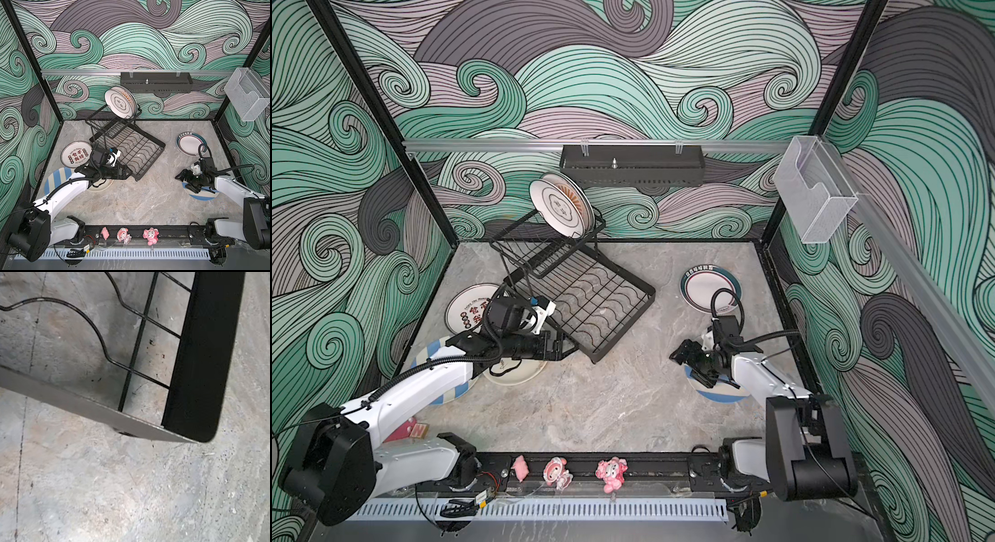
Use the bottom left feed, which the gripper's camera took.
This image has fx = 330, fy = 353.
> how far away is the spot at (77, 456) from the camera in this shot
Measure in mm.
approx. 214 millimetres
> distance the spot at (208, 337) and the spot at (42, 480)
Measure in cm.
approx. 12.8 centimetres
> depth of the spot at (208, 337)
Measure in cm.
approx. 20.0 centimetres
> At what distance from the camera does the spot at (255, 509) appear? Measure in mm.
approx. 299 millimetres
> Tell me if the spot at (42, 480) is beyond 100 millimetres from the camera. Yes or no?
yes
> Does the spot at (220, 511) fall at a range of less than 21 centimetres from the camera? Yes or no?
no
